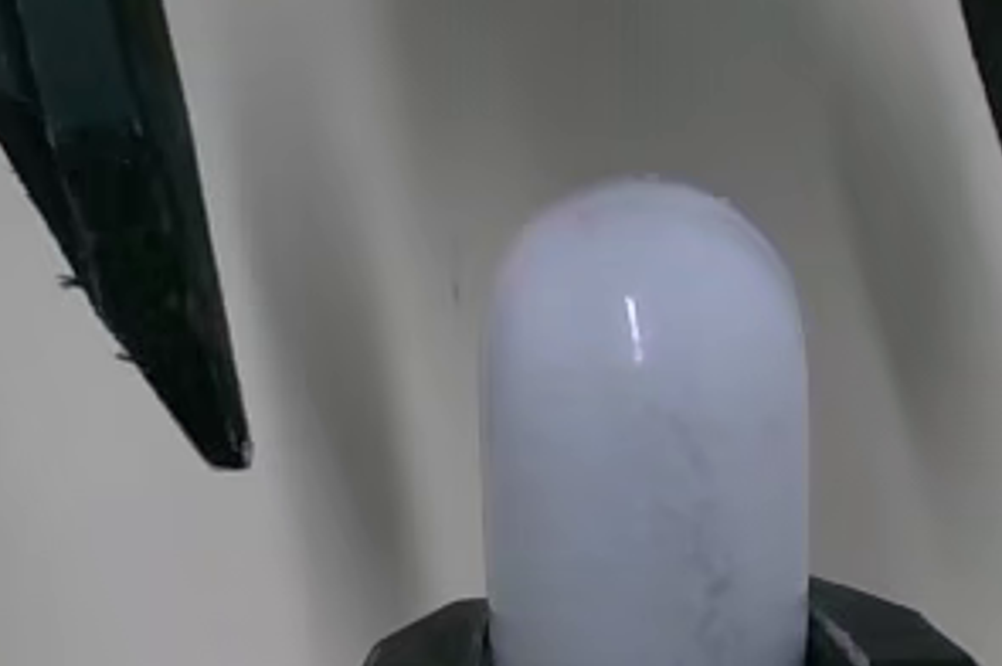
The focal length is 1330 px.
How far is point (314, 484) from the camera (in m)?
0.180
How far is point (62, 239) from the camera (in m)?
0.098
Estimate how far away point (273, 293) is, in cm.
18.5
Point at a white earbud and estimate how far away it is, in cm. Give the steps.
Location: (647, 378)
Endpoints: (490, 569), (806, 569)
Size in the image = 806 − 490 = 316 px
Physical size ≈ 1.9 cm
Depth = focal length × physical size ÷ size in the image = 1330 × 1.9 ÷ 316 = 8.0 cm
